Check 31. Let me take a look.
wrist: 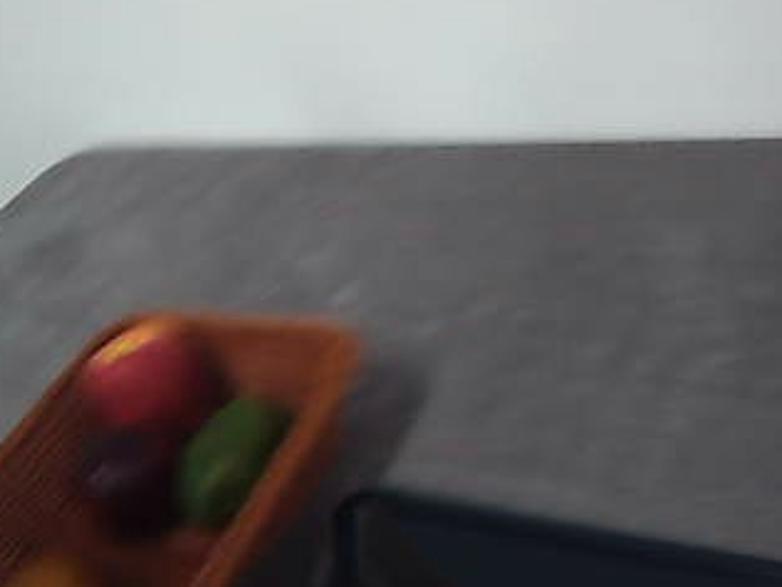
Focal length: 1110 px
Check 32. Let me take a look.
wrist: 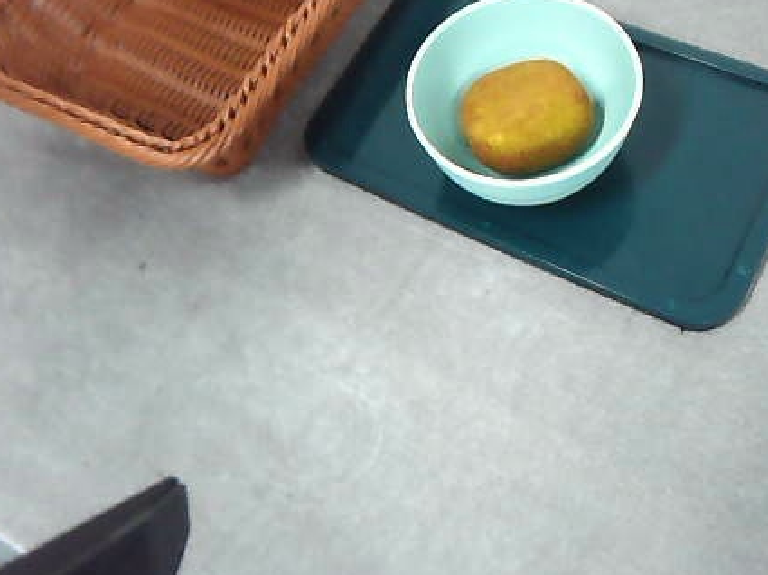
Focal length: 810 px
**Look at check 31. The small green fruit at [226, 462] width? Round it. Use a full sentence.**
The small green fruit at [226, 462] is approximately 4 cm in width.

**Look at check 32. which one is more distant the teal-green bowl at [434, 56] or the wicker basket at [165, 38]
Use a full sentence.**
Of the teal-green bowl at [434, 56] and the wicker basket at [165, 38], the one with the larger depth is the wicker basket.

